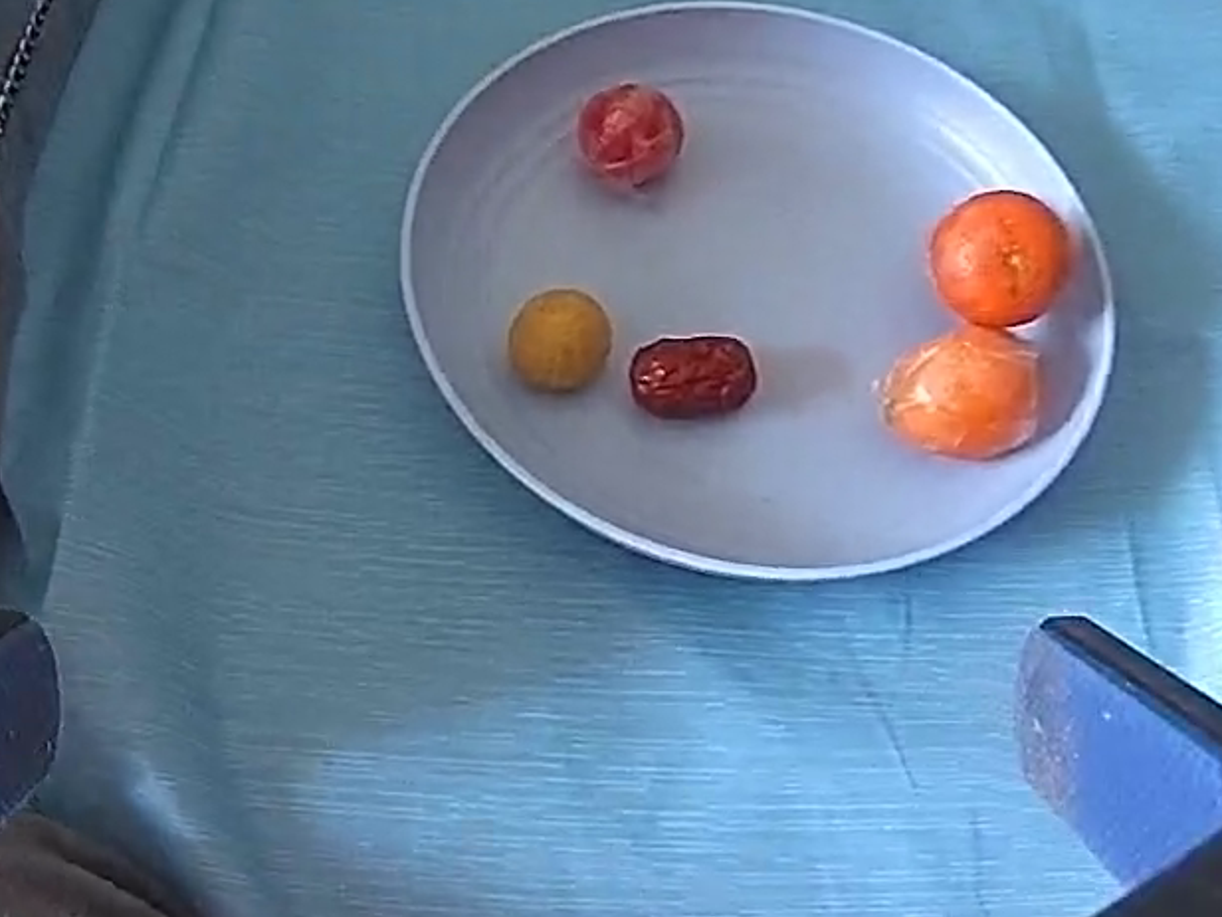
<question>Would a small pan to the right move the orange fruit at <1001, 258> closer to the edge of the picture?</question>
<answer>No.</answer>
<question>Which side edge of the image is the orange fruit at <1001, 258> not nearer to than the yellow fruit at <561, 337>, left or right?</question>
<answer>Left.</answer>
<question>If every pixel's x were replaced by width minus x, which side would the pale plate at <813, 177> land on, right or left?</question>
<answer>Left.</answer>
